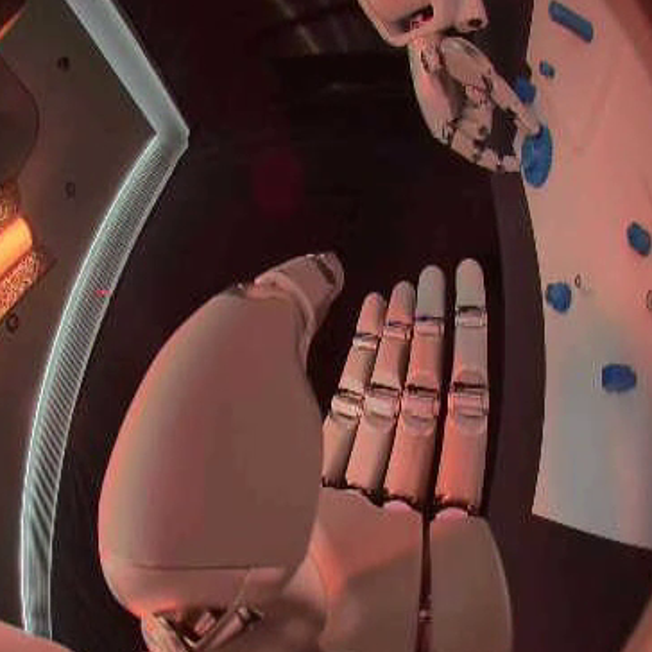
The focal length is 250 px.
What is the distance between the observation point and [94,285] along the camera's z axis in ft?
2.673

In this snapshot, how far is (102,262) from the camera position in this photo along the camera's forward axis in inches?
33.47

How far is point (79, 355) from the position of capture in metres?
0.750

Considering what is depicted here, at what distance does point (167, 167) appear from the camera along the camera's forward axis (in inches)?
43.83

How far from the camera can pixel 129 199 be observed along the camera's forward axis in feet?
3.124

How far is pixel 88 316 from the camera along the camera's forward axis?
2.603 feet

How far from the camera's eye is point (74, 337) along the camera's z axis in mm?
730

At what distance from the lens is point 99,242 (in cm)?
83.0
